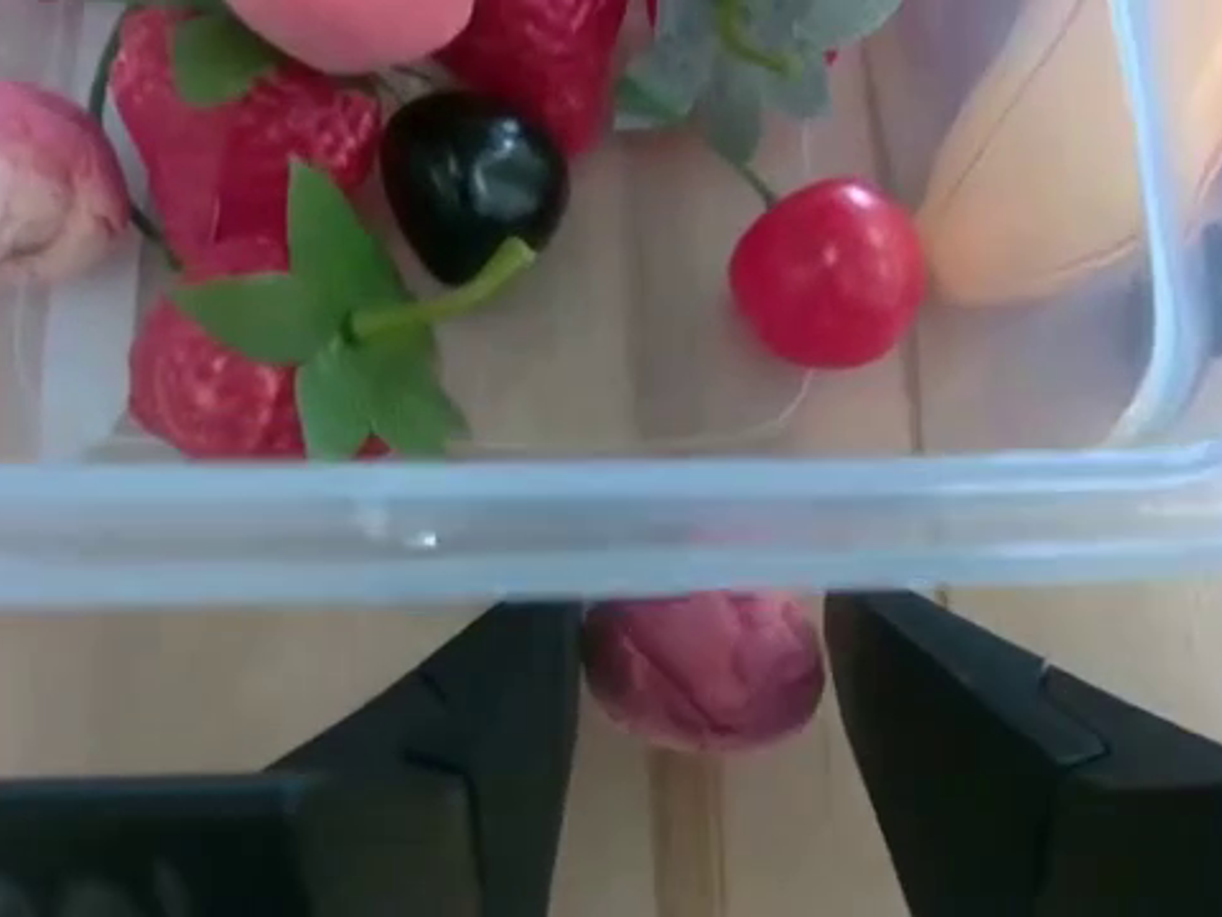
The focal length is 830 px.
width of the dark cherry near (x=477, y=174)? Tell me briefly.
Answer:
0.9 inches or so.
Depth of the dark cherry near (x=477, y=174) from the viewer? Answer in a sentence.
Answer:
That's 4.1 inches.
